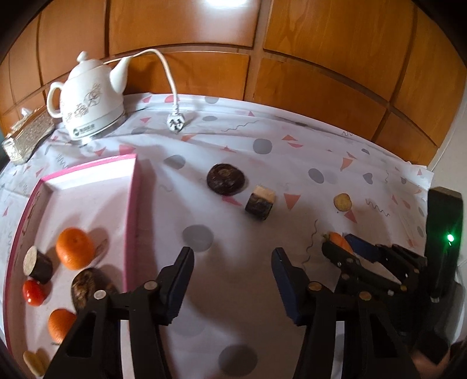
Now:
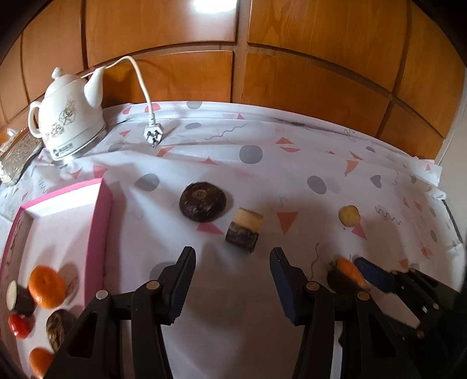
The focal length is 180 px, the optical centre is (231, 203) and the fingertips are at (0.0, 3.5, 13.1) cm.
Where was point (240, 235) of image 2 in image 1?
[259, 203]
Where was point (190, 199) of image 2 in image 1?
[217, 175]
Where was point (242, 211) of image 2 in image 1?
[259, 187]
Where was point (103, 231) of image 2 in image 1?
[136, 199]
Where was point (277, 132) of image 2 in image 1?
[284, 130]
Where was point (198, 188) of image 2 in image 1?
[223, 168]
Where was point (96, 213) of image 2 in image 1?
[133, 183]
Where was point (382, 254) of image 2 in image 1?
[369, 236]
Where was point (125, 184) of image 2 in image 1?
[155, 162]
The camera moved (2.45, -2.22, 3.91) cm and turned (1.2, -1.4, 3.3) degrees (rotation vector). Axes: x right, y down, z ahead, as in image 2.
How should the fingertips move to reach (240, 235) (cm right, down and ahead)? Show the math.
Match in image 1: (259, 203)
Lens distortion: small
With the camera's turn undone = (259, 203) rotated by (-1.2, 1.4, -3.3) degrees = (264, 205)
Shift in y = 205 - 235 = -30 px
Pixels from centre = 205 - 203 = 2 px
Depth = (focal length * move down - pixels from centre * move ahead) / shift = (180 * (-2.22) - 2 * 3.91) / (-30) = (-399.6 - 7.82) / (-30) = -407.42 / (-30) = 13.6 cm
Right of the camera = (x - centre x) * depth / focal length = (240 - 231) * 13.6 / 180 = 0.7 cm
Down from the camera = (y - centre y) * depth / focal length = (235 - 203) * 13.6 / 180 = 2.4 cm
Offset = (right, down, depth) - fingertips = (0.7, 2.4, 13.6) - (0.0, 3.5, 13.1) = (0.7, -1.1, 0.5) cm
Between the fingers? maybe
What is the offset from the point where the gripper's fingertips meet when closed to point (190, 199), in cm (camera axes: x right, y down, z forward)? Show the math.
Match in image 1: (217, 175)
Lens distortion: small
With the camera's turn undone = (217, 175) rotated by (-1.2, 1.4, -3.3) degrees = (220, 180)
Shift in x = 220 - 190 = 30 px
Pixels from centre = 220 - 231 = -11 px
Depth = (focal length * move right - pixels from centre * move ahead) / shift = (180 * 2.45 - (-11) * 3.91) / 30 = (441 - (-43.01)) / 30 = 484.01 / 30 = 16.1 cm
Right of the camera = (x - centre x) * depth / focal length = (190 - 231) * 16.1 / 180 = -3.7 cm
Down from the camera = (y - centre y) * depth / focal length = (199 - 203) * 16.1 / 180 = -0.4 cm
Offset = (right, down, depth) - fingertips = (-3.7, -0.4, 16.1) - (0.0, 3.5, 13.1) = (-3.7, -3.9, 3.0) cm
Between the fingers? no
